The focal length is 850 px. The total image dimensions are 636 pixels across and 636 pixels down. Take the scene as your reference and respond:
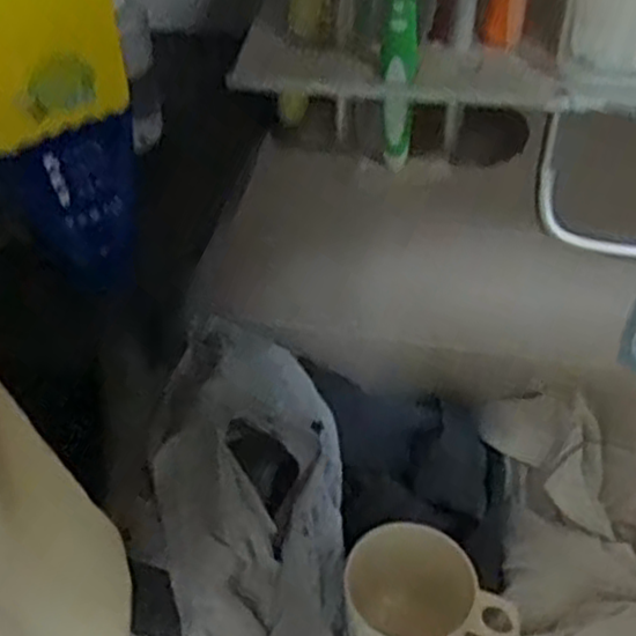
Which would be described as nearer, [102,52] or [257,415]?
[102,52]

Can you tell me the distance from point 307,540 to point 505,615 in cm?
13.3

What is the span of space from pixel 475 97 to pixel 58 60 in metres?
0.157

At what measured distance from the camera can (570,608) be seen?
0.550 metres

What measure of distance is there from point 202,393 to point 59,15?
1.013 feet

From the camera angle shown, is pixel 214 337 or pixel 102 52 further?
pixel 214 337

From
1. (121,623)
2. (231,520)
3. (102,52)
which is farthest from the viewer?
(231,520)

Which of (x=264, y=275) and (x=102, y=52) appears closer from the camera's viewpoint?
(x=102, y=52)

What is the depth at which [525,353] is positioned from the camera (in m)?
0.563

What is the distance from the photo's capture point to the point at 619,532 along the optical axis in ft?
1.941

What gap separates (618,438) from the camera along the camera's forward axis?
60.6 centimetres

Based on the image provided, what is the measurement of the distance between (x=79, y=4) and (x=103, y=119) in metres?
0.037

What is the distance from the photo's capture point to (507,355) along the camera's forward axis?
568 mm

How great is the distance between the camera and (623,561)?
1.858 ft

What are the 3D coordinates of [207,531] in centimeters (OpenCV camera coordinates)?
(-6.6, 12.7, 50.3)

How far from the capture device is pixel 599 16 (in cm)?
32.2

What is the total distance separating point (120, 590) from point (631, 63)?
34.3 centimetres

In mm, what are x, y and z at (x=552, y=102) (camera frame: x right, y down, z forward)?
(86, -79, 319)

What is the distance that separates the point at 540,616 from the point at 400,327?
0.205 metres

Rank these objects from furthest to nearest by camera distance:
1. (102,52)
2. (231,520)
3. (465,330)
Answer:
(465,330) > (231,520) > (102,52)

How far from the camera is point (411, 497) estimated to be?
589 millimetres

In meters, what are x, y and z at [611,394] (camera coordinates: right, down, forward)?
(0.194, 0.051, 0.576)

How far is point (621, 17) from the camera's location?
1.060ft
